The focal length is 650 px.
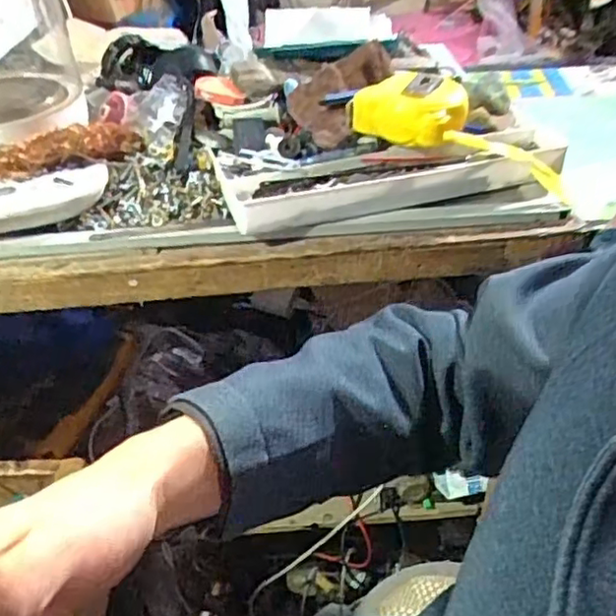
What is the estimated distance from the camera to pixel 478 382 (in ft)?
1.23

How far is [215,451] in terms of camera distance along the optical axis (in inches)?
12.69

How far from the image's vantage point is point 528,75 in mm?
2013

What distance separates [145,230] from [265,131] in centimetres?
13.8

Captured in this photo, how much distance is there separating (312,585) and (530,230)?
628 mm

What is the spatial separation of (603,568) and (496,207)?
0.31 meters

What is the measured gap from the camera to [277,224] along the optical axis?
477 mm

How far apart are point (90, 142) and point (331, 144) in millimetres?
194

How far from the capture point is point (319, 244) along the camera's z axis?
491 mm

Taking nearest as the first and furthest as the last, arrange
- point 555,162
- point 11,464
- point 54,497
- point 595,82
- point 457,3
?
point 54,497 < point 11,464 < point 555,162 < point 595,82 < point 457,3

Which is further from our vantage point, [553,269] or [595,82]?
[595,82]

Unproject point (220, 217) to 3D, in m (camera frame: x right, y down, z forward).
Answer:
(-0.067, -0.069, 0.504)

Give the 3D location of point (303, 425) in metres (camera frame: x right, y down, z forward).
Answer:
(-0.002, 0.063, 0.350)

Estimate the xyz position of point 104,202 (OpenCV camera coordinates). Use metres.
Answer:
(-0.161, -0.084, 0.517)

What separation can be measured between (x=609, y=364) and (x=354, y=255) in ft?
0.78

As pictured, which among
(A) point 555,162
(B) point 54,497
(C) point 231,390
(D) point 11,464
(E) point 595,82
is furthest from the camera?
(E) point 595,82

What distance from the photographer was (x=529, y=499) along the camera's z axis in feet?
0.89

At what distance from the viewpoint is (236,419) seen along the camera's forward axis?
33.3cm

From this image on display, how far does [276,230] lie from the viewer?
481 millimetres

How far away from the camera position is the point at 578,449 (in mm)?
264

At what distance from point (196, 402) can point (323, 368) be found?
7.7 centimetres

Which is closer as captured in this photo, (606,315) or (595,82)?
(606,315)

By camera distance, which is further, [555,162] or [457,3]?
[457,3]
